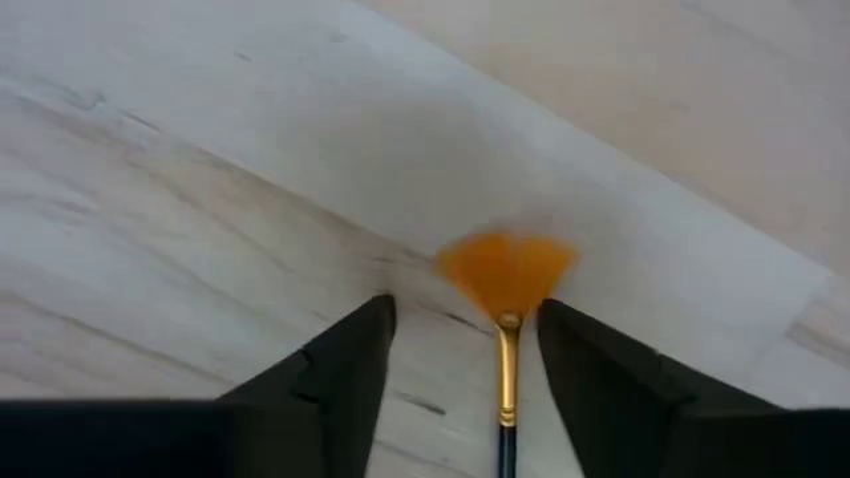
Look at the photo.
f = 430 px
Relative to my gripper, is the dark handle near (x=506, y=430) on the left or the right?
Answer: right
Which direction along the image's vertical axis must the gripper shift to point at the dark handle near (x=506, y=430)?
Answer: down
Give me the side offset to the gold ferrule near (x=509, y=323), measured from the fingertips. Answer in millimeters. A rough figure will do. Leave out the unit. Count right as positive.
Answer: 10
